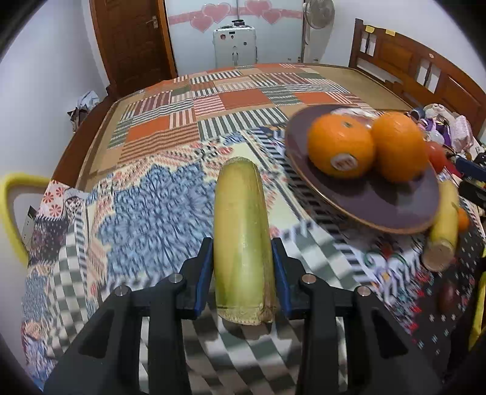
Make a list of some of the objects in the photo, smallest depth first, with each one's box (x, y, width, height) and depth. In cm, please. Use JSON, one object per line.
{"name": "orange fruit", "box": [307, 114, 68, 64], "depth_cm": 12.2}
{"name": "purple plate", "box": [285, 105, 154, 129], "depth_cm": 14.1}
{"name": "white suitcase", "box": [213, 25, 44, 43], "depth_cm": 119.4}

